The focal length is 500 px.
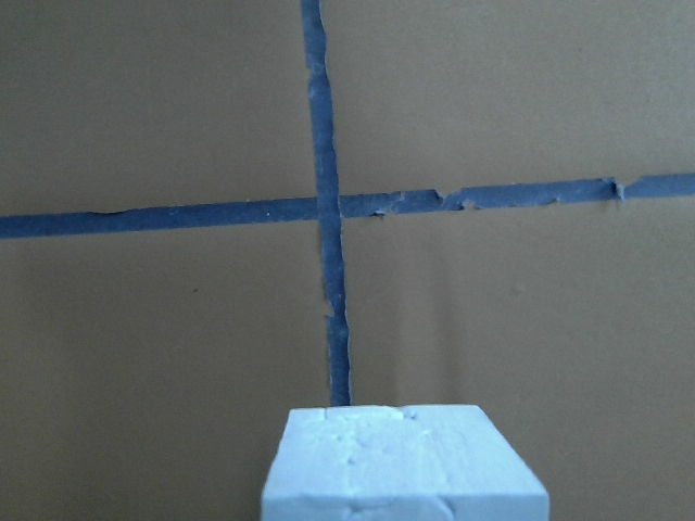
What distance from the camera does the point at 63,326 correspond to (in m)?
0.218

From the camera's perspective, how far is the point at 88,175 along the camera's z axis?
219mm

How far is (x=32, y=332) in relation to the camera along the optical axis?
218mm

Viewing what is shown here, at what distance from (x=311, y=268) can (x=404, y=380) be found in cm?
6.3

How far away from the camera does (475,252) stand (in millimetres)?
219

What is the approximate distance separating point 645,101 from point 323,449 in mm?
204

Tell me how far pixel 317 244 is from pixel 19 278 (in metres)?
0.131

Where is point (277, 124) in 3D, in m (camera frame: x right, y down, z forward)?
(-0.031, -0.059, 0.220)

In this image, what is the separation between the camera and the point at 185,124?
0.721 feet

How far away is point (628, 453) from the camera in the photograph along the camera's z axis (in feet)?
0.715

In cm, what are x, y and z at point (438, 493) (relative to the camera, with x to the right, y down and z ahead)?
(1.9, 5.1, 10.9)

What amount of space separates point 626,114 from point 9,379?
0.964ft

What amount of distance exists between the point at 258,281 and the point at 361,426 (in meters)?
0.097

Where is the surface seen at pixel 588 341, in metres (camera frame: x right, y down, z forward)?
(0.104, 0.036, 0.219)

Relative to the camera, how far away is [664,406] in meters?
0.218

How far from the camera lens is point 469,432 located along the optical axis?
151 mm

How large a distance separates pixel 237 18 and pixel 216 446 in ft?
0.614

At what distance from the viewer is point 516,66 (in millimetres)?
220
